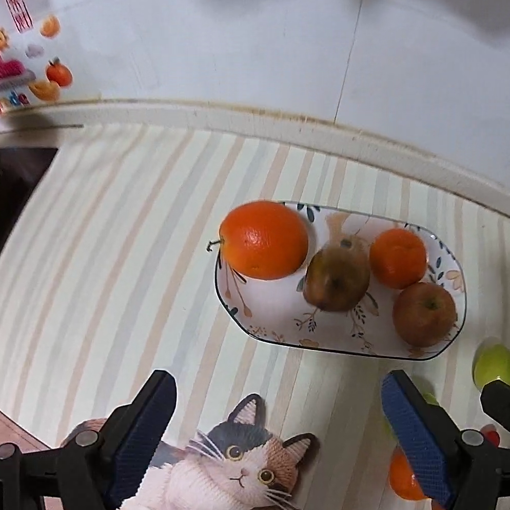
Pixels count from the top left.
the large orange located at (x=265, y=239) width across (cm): 8.1
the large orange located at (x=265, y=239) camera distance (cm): 27.2
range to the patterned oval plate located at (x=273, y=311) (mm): 318
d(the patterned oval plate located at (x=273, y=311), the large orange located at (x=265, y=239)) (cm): 8.1
